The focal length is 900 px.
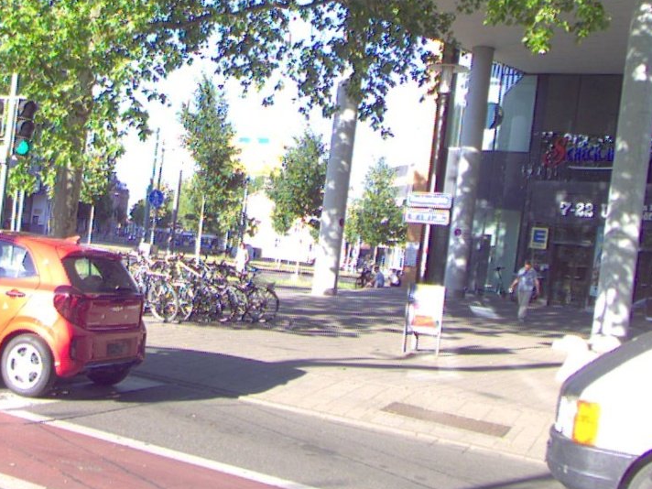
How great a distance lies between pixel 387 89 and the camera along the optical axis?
20.6 m

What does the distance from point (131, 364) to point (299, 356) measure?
5.13 metres

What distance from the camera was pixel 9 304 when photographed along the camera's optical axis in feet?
26.7

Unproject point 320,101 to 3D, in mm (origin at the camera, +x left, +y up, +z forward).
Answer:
(161, 2820, 18849)

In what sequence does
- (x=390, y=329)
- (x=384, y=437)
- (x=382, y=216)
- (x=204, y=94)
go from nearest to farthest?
(x=384, y=437) < (x=390, y=329) < (x=204, y=94) < (x=382, y=216)

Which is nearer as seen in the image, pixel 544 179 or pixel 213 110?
pixel 213 110

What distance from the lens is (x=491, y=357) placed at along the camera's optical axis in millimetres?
18734

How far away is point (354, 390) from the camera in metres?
11.0

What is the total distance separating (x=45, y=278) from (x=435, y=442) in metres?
4.08

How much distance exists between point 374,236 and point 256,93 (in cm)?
3745

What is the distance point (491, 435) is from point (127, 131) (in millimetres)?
9535

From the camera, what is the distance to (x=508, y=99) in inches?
1685

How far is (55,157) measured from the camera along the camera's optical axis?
48.6 feet

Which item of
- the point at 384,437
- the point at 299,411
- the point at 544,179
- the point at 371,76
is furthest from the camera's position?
the point at 544,179

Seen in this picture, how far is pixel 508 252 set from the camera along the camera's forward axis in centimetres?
4246

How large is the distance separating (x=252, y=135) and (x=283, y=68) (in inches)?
1248

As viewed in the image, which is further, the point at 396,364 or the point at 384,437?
the point at 396,364

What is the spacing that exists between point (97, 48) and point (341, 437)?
914cm

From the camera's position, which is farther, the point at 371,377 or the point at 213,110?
the point at 213,110

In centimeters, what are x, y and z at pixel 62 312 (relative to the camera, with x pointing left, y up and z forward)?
(239, -60, 799)

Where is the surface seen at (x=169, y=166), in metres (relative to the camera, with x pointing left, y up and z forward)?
(9.10, 4.40, 52.35)

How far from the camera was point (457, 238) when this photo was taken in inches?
1459

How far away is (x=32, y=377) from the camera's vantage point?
8.03 m
